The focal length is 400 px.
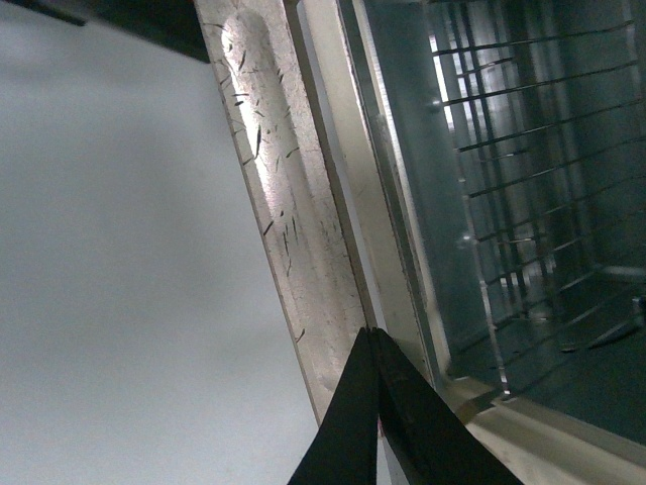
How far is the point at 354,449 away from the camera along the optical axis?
6.3cm

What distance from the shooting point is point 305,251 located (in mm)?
99

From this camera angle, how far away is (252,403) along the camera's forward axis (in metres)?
0.258

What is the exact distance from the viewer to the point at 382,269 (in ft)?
0.331

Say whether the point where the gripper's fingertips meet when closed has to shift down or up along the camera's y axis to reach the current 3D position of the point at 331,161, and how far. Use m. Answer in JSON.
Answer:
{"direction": "up", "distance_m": 0.043}

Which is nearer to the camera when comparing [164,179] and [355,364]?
[355,364]

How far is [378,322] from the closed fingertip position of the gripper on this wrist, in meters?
0.007

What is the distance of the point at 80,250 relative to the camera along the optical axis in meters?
0.218

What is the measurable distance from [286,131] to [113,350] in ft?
0.626

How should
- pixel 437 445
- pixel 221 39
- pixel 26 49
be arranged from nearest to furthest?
pixel 437 445 < pixel 221 39 < pixel 26 49

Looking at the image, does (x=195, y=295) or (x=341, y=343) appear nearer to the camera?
(x=341, y=343)

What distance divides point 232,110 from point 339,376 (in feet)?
0.232

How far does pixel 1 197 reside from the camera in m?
0.202

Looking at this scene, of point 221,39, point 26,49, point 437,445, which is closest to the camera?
point 437,445

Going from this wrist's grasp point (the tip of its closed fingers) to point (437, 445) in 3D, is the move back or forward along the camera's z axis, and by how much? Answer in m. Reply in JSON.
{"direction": "back", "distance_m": 0.036}

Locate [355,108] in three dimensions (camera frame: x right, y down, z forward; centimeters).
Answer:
(0.8, -3.3, 9.4)

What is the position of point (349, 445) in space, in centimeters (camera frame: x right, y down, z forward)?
(0.4, 3.2, 6.4)

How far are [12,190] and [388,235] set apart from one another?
20.6 cm

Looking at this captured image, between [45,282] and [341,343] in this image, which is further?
[45,282]

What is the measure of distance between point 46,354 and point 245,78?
0.659 feet

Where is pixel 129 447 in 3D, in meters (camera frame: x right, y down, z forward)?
(-0.110, 0.114, 0.227)

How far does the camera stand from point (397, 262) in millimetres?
100

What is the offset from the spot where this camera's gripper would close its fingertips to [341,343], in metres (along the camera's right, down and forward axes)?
(-0.003, 0.001, -0.001)

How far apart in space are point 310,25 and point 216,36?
2.2cm

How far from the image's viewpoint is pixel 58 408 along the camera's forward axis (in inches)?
8.49

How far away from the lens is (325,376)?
0.337 feet

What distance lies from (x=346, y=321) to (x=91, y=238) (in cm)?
18.2
